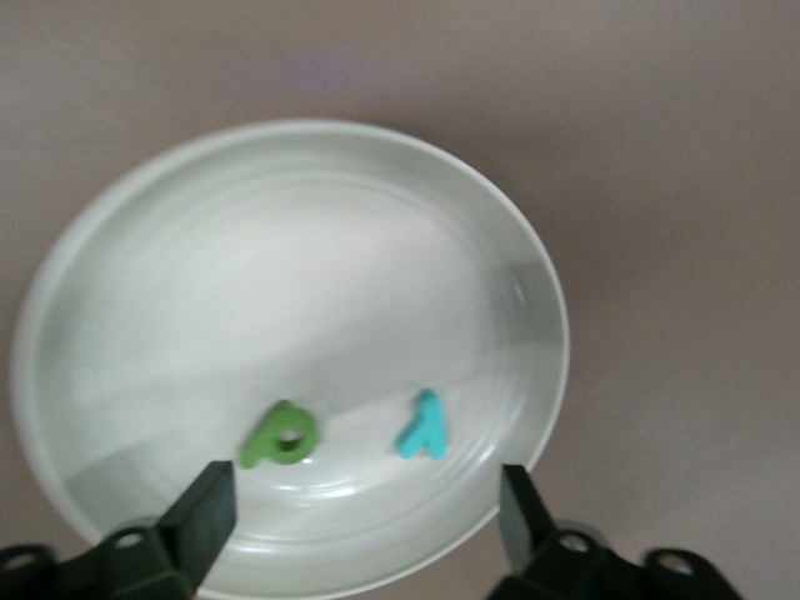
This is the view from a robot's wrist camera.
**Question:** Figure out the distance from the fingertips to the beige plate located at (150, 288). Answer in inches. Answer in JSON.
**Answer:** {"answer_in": 4.0}

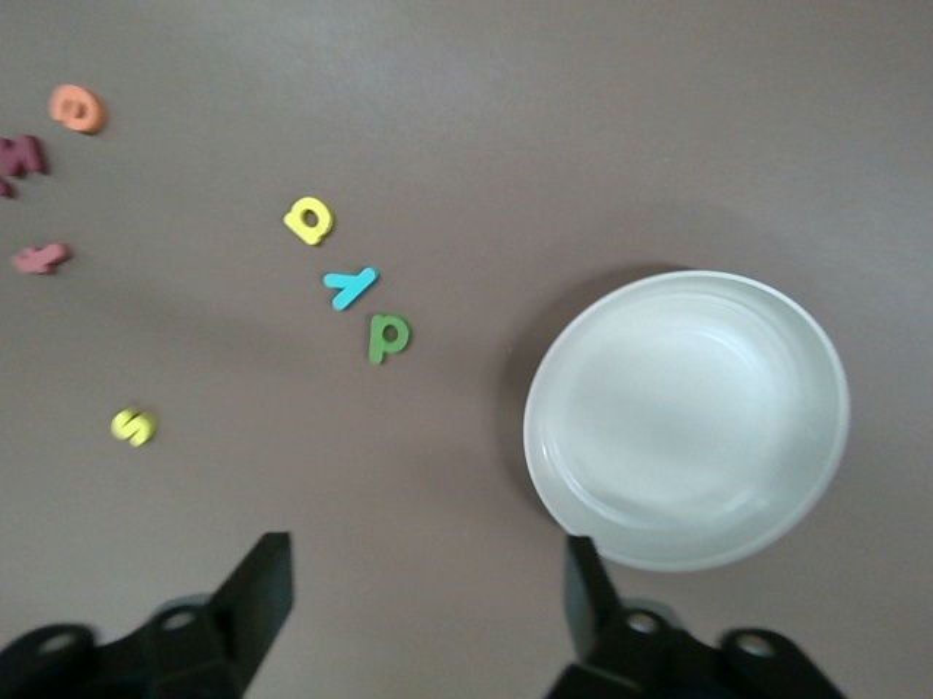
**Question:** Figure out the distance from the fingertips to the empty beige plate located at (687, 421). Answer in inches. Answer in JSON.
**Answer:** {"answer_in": 10.1}

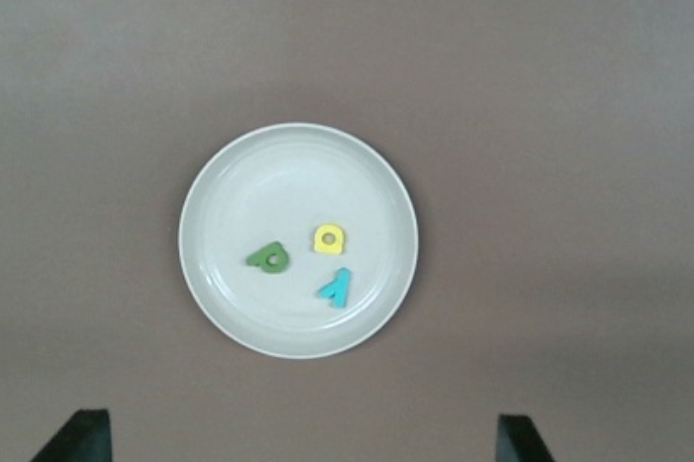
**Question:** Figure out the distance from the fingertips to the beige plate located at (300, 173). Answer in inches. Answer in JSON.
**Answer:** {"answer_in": 15.9}

